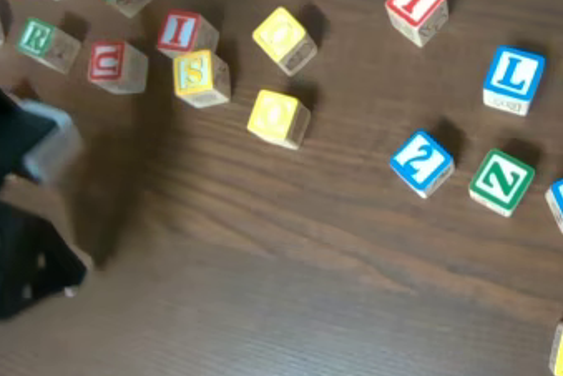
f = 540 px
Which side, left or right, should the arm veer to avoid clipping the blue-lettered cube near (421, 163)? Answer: left
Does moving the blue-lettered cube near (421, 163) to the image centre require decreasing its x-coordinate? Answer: yes
